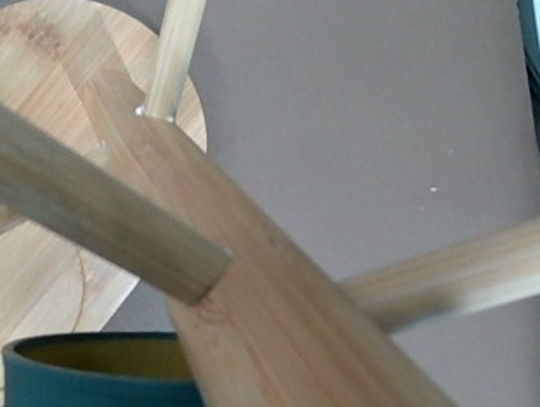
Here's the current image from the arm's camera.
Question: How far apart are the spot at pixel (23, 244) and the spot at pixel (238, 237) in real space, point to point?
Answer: The spot at pixel (23, 244) and the spot at pixel (238, 237) sit about 242 millimeters from each other.

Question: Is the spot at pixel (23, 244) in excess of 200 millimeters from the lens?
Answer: Yes.

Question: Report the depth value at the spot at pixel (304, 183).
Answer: The spot at pixel (304, 183) has a depth from the camera of 363 millimeters.

